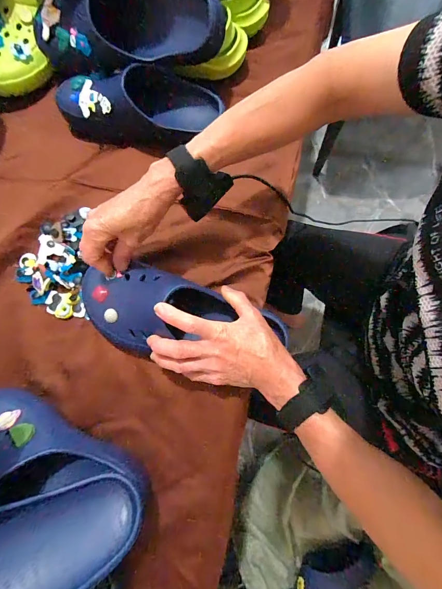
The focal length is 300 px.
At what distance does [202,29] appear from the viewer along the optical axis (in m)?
0.39

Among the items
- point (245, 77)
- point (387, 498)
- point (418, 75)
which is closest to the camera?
point (418, 75)

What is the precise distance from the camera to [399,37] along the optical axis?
0.745 ft

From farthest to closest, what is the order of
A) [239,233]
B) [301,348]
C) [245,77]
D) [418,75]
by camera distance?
[301,348]
[245,77]
[239,233]
[418,75]

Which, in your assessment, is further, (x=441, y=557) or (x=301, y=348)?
(x=301, y=348)

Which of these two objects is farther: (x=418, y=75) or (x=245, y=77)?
(x=245, y=77)

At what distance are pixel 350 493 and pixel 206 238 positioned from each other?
0.34 metres

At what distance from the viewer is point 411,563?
23.4 centimetres

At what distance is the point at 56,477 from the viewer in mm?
344

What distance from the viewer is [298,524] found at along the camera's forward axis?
0.77 m

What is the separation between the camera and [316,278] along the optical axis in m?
0.60

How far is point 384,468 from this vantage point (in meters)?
0.27

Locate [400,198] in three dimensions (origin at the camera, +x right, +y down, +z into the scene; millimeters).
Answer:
(689, -372, 1041)

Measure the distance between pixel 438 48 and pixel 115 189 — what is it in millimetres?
440

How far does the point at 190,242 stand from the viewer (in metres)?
0.45

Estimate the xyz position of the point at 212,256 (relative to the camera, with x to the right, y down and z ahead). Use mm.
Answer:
(-11, -61, 445)

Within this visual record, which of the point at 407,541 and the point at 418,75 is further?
the point at 407,541

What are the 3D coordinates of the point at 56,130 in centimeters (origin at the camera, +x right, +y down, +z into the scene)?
(-27.5, -28.3, 50.8)

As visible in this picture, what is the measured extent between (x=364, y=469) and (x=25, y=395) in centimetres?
40.4

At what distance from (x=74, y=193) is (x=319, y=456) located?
0.49 metres

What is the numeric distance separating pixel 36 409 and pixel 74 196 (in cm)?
30.6

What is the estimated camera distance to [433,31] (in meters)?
0.18
